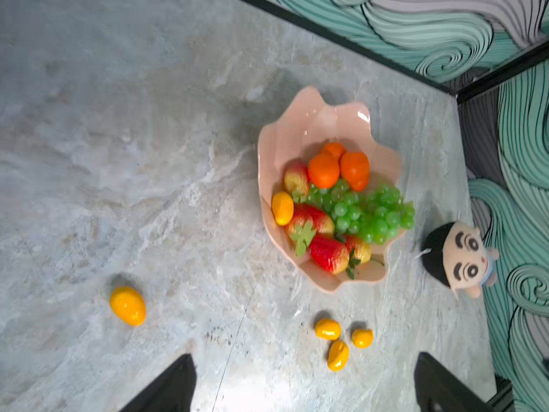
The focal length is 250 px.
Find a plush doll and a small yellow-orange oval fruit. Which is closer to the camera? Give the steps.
Plush doll: pixel (457, 260), depth ≈ 43.1 cm
Small yellow-orange oval fruit: pixel (127, 304), depth ≈ 22.8 cm
Depths: 22.8 < 43.1
Answer: small yellow-orange oval fruit
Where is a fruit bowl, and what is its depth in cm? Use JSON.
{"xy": [314, 123], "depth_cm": 34.7}
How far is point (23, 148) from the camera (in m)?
0.22
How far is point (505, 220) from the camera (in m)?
0.62
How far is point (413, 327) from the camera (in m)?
0.46
